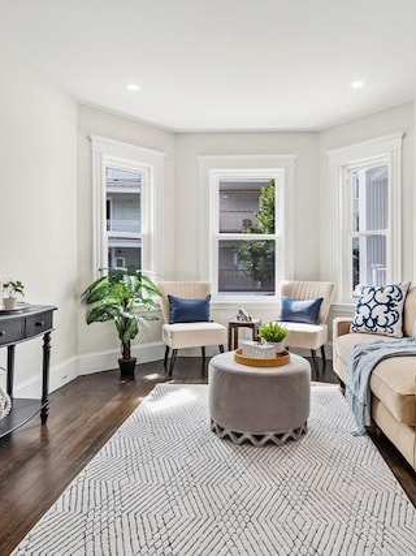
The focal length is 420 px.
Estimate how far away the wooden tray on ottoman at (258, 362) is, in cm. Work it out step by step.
Edges: (234, 357), (289, 360)
Actual size ≈ 35.3 cm
Size in the image = √((289 - 234)² + (360 - 357)²) = 55 px
Distance = focal length · actual size / size in the image = 420 · 35.3 / 55 = 269.6 cm
